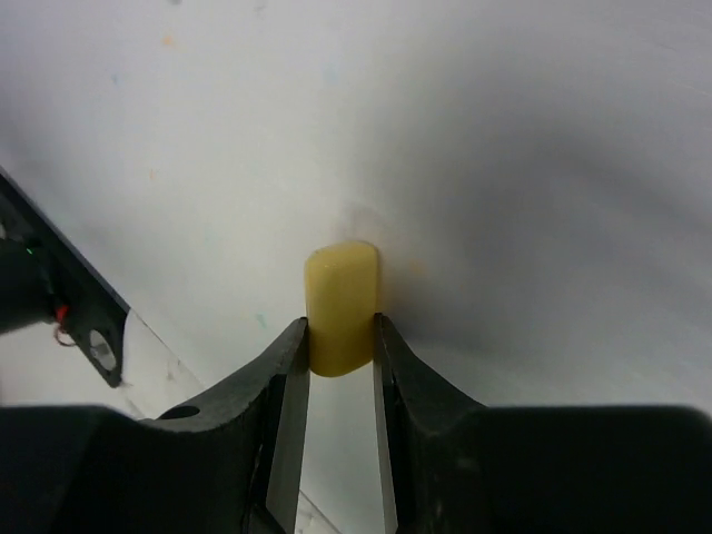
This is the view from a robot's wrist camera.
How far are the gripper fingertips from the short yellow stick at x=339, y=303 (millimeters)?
Approx. 18 millimeters
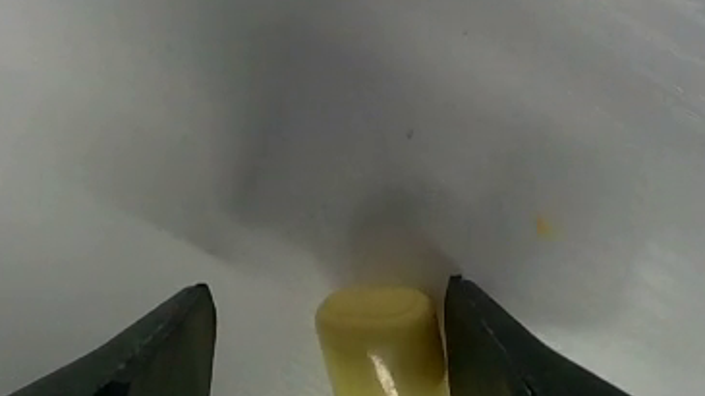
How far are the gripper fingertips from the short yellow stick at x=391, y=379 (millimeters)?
Approx. 19 millimeters
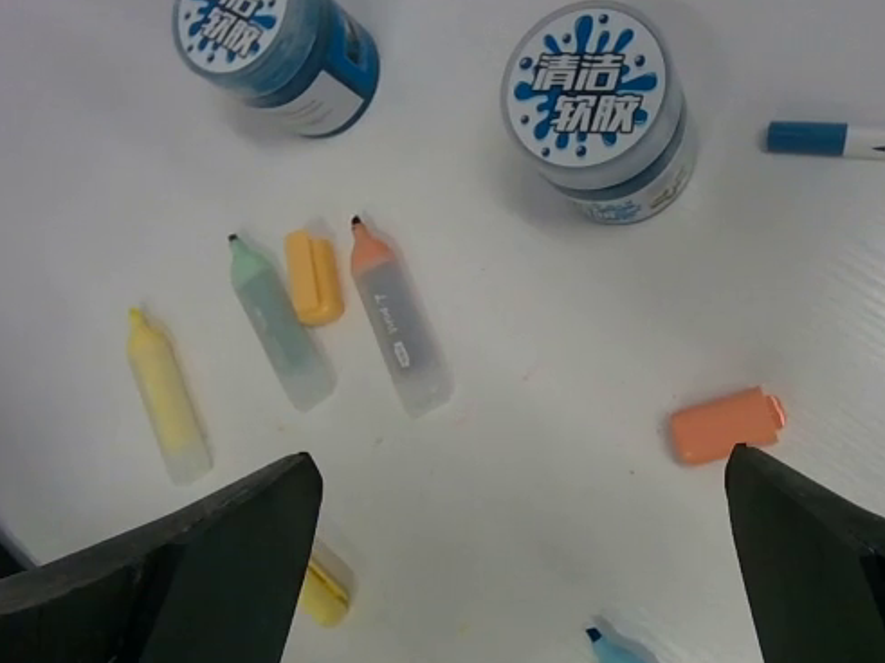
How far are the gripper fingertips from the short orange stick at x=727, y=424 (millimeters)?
Approx. 150 millimeters
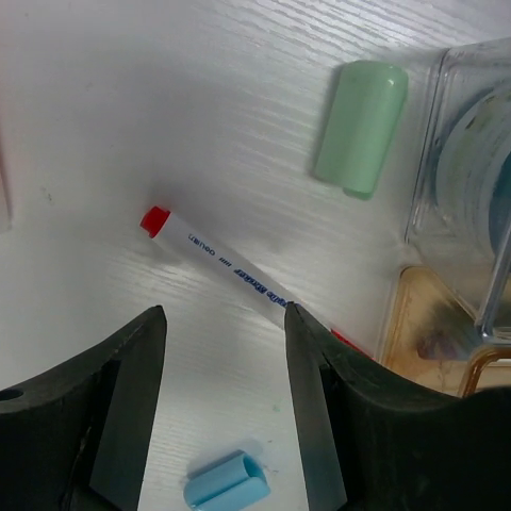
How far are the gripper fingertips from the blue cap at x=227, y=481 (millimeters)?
Approx. 113 millimeters
